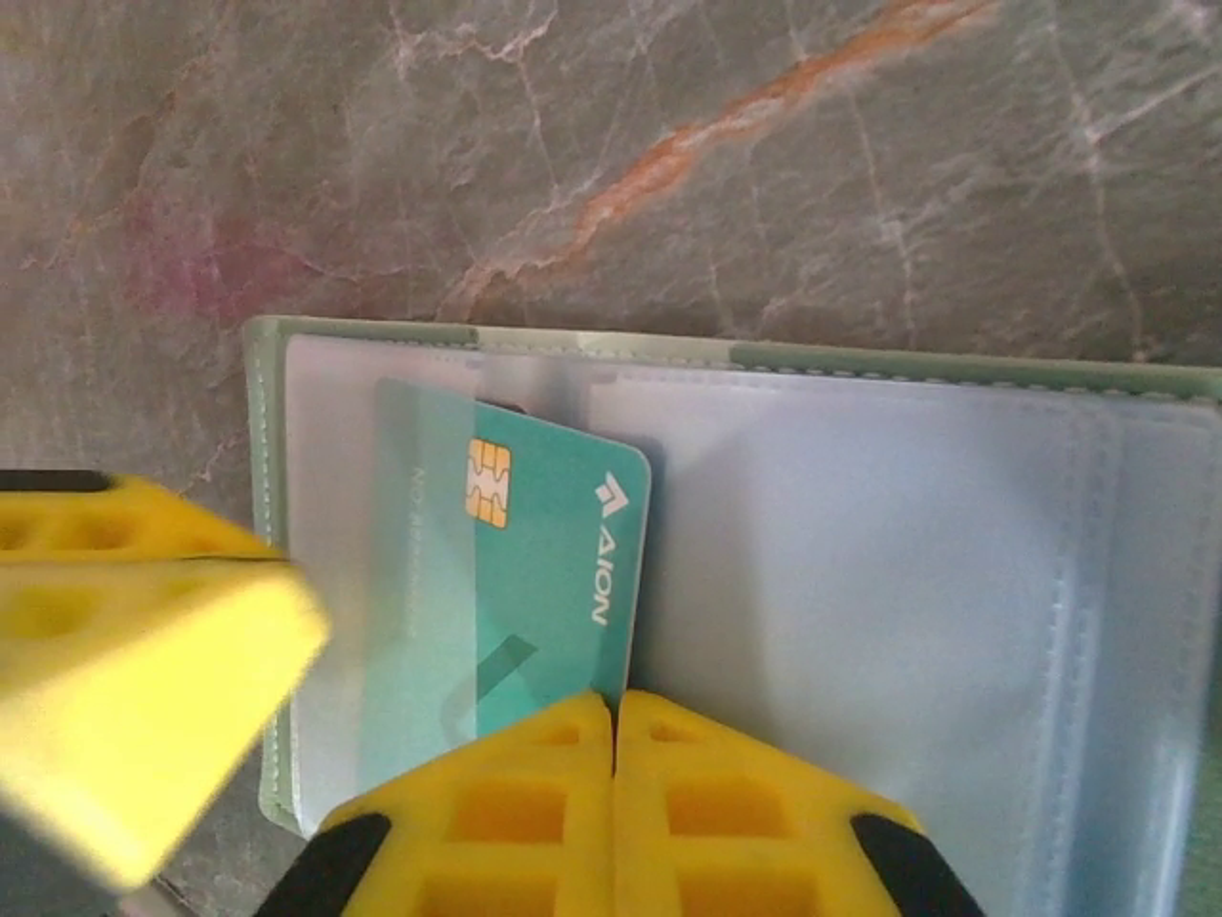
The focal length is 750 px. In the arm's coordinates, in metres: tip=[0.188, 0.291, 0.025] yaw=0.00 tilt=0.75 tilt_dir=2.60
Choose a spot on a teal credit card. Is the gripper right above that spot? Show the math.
Teal credit card: pixel (554, 554)
Spot straight below the gripper: (666, 707)
Offset right in the image: about -0.011 m
Offset up in the image: about 0.021 m
Image right, in the arm's axes = (cos(yaw), sin(yaw)) = (cos(0.00), sin(0.00)) = (1.000, 0.000)
Image up, in the arm's axes = (-sin(yaw), cos(yaw)) = (0.000, 1.000)
Move = offset right * image right + offset up * image up = -0.011 * (1.000, 0.000) + 0.021 * (0.000, 1.000) = (-0.011, 0.021) m
Goal = tip + move = (0.188, 0.291) + (-0.011, 0.021) = (0.177, 0.312) m
Distance to move = sqrt((-0.011)^2 + 0.021^2) = 0.024 m
Lined up (within 0.02 m)? 0.024 >= 0.02, so no
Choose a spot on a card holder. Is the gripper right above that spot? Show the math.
Card holder: pixel (860, 360)
Spot straight below the gripper: (666, 707)
Offset right in the image: about 0.025 m
Offset up in the image: about 0.046 m
Image right, in the arm's axes = (cos(yaw), sin(yaw)) = (cos(0.00), sin(0.00)) = (1.000, 0.000)
Image up, in the arm's axes = (-sin(yaw), cos(yaw)) = (0.000, 1.000)
Move = offset right * image right + offset up * image up = 0.025 * (1.000, 0.000) + 0.046 * (0.000, 1.000) = (0.025, 0.046) m
Goal = tip + move = (0.188, 0.291) + (0.025, 0.046) = (0.213, 0.337) m
Distance to move = sqrt(0.025^2 + 0.046^2) = 0.052 m
Lined up (within 0.02 m)? 0.052 >= 0.02, so no
